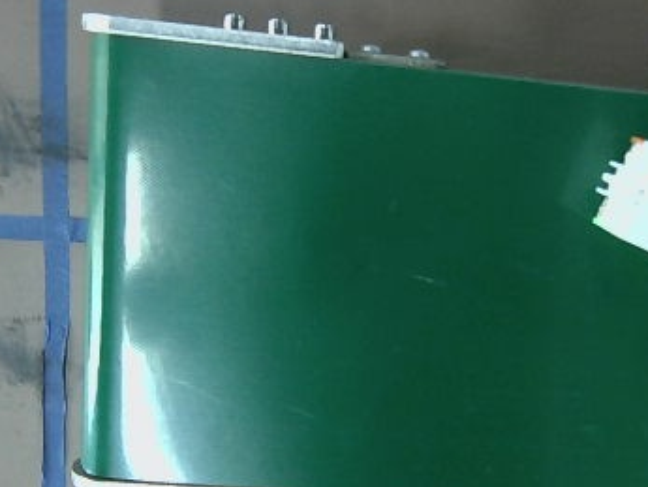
Which is more close to camera, point <479, 361> or point <8, 94>?
Answer: point <479, 361>
Point <200, 296> — depth?
Answer: 29.5 centimetres
How much distance separates the camera from point <372, 352>?
Answer: 29.8 centimetres
How far off is point <226, 10> from whoever took this picture?
Answer: 34.5 centimetres
Check: point <10, 243> nearer than 50 centimetres to camera? Yes or no?
Answer: yes
camera to point <299, 292> distance pls
Answer: 29.5 centimetres
